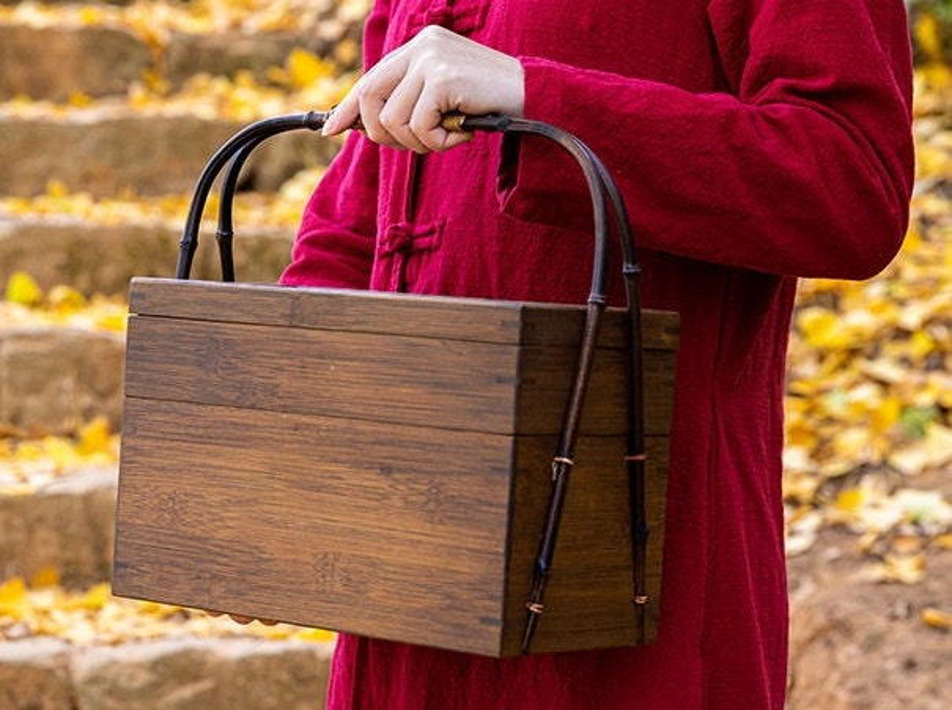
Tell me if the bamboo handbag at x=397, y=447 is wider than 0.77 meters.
no

